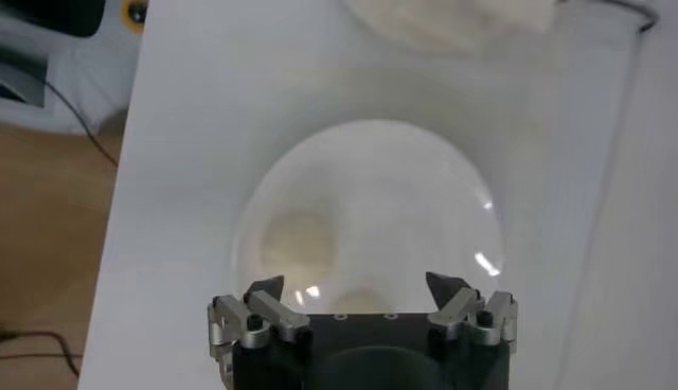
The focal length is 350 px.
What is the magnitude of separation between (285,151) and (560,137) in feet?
1.166

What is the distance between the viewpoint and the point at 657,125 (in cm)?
47.2

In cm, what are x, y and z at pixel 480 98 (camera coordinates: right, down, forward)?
(16.9, -12.6, 42.3)

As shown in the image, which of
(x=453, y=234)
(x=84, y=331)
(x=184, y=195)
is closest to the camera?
(x=184, y=195)

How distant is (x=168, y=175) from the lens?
0.355 meters

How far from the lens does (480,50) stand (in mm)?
418

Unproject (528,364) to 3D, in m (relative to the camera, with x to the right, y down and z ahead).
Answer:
(0.256, 0.223, 0.475)

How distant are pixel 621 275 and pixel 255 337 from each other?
0.552m

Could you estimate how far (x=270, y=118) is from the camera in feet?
1.222

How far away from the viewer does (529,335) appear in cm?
46.9

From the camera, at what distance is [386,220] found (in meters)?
0.405

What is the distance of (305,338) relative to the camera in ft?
0.490

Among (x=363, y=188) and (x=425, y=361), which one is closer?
(x=425, y=361)

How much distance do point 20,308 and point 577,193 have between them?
134.5cm

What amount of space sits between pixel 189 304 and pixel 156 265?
5.3 cm

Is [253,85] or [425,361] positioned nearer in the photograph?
[425,361]

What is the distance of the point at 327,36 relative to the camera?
37.9 cm

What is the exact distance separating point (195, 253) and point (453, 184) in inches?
11.72

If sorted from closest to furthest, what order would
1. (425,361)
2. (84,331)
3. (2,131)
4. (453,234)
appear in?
(425,361) → (453,234) → (2,131) → (84,331)

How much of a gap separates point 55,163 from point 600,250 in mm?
1250

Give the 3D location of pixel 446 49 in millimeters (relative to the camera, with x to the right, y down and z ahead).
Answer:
(123, -179, 408)

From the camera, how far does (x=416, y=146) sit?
39.1cm

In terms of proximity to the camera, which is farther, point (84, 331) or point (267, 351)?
point (84, 331)
